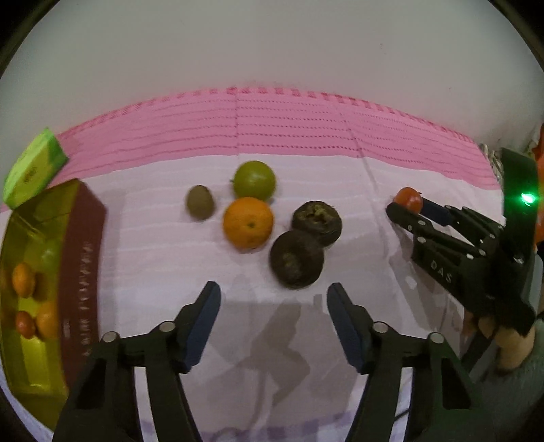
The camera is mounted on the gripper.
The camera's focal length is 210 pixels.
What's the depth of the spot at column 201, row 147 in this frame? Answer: ~205 millimetres
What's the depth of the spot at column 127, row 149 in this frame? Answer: ~199 millimetres
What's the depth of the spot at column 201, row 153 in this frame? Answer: ~201 millimetres
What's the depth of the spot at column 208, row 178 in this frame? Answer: ~187 millimetres
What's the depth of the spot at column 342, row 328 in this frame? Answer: ~85 millimetres
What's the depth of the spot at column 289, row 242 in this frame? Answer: ~138 millimetres
